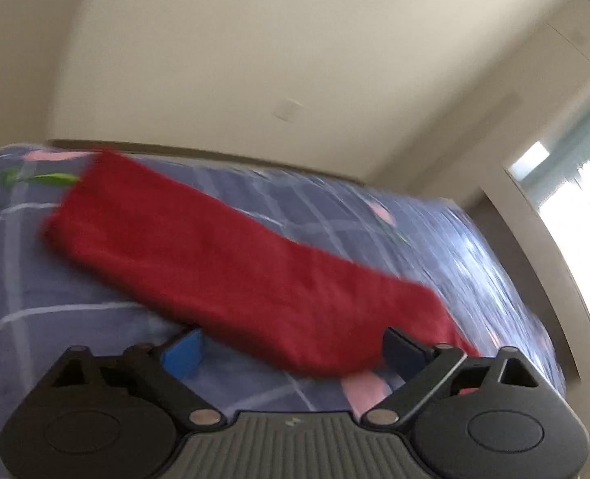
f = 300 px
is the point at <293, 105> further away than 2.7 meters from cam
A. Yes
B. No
B
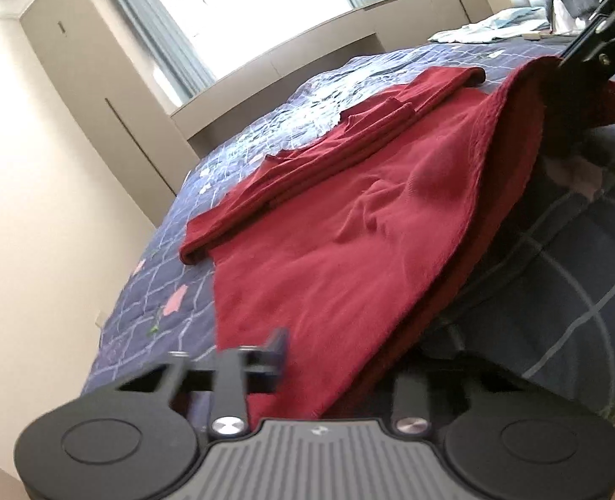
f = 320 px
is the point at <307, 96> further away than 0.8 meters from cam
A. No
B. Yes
B
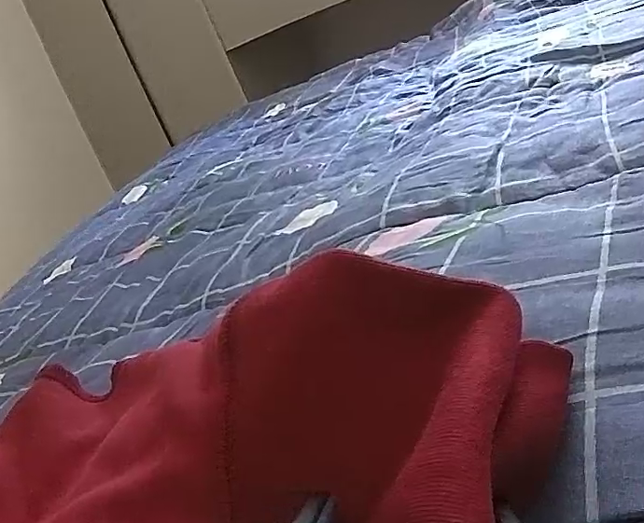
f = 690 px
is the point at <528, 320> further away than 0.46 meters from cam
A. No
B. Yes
A
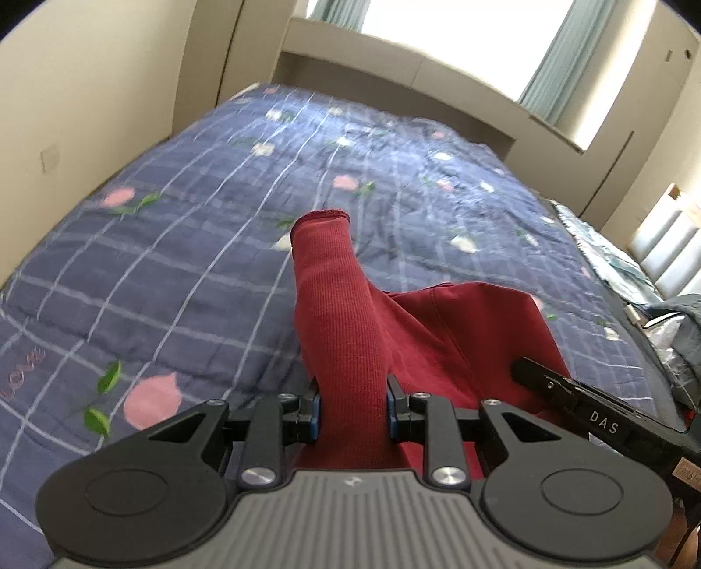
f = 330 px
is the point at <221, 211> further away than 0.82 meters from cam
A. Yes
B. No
B
